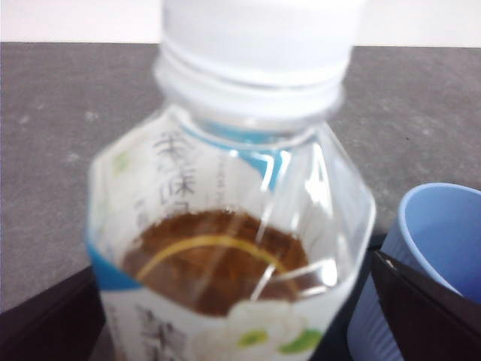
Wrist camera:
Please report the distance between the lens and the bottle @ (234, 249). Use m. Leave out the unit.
0.173
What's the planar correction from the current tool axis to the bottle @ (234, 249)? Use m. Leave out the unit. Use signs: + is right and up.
[-0.007, -0.022]
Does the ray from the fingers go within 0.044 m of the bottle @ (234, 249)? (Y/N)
Y
